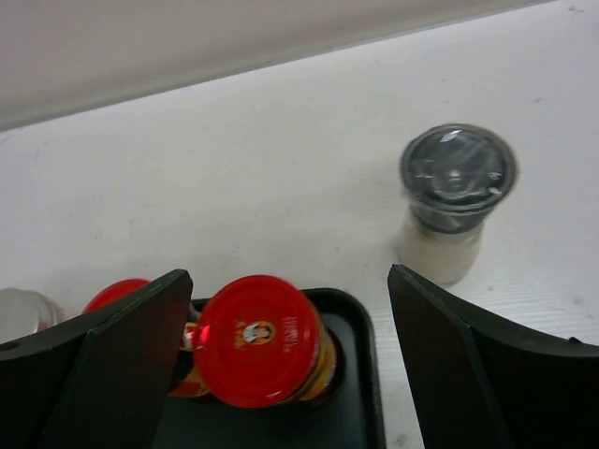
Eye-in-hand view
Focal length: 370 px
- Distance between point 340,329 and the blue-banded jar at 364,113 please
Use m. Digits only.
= blue-banded jar not found
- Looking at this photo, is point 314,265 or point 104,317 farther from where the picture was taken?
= point 314,265
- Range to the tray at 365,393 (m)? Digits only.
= 0.282
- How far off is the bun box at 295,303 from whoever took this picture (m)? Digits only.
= not in this picture
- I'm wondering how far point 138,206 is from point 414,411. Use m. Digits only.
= 0.348
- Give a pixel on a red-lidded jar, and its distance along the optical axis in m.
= 259,339, 0.176 m
